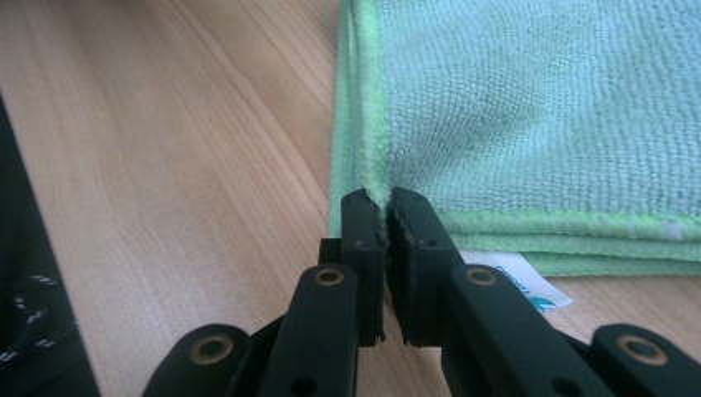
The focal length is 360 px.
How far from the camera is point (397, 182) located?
0.10m

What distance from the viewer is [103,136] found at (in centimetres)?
14.1

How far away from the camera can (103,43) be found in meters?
0.16

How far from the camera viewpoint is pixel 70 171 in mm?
136

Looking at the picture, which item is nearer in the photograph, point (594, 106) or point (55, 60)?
point (594, 106)

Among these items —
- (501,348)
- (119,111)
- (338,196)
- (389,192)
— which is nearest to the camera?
(501,348)

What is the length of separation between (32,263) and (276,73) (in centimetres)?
11.3

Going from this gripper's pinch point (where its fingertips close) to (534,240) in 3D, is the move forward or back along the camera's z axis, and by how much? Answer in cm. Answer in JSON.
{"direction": "back", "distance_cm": 1.7}

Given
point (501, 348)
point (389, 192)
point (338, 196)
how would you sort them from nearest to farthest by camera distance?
1. point (501, 348)
2. point (389, 192)
3. point (338, 196)

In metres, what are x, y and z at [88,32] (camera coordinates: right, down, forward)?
(-0.120, -0.076, 0.164)

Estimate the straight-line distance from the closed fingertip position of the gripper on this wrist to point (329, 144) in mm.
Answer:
34

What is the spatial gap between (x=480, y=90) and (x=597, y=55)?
0.04m

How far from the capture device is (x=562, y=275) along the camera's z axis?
96 mm

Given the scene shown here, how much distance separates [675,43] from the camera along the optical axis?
0.10 meters

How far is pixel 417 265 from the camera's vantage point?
0.233 feet

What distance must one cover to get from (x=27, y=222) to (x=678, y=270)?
8.20 inches

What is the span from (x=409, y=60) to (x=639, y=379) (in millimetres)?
93

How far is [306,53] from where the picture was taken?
147 millimetres

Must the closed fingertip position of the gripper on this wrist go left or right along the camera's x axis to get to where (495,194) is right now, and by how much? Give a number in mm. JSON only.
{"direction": "right", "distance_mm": 31}

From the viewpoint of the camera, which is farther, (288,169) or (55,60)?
(55,60)

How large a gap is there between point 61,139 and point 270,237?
0.322 feet

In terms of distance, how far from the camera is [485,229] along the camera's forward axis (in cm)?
9.6

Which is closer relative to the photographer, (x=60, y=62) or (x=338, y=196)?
(x=338, y=196)

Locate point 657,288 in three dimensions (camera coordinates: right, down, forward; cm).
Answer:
(8.0, 2.4, 9.3)

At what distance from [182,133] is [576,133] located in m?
0.13

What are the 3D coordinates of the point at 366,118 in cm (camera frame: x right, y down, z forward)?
(0.4, -2.2, 9.8)

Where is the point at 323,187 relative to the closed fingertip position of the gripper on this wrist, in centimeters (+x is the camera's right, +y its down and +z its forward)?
(-1.8, -1.0, 1.1)
